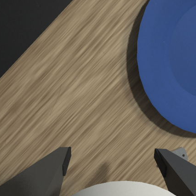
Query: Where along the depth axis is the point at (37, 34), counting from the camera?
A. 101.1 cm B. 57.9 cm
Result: A. 101.1 cm
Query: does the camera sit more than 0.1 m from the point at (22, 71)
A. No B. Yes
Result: B. Yes
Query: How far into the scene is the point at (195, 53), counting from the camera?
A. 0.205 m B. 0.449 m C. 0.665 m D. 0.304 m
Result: A. 0.205 m
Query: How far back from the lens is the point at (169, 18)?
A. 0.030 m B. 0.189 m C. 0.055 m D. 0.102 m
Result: B. 0.189 m
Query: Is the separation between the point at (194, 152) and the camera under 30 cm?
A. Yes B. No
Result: A. Yes
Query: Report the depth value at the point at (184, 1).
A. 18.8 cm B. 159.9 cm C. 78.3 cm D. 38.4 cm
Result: A. 18.8 cm
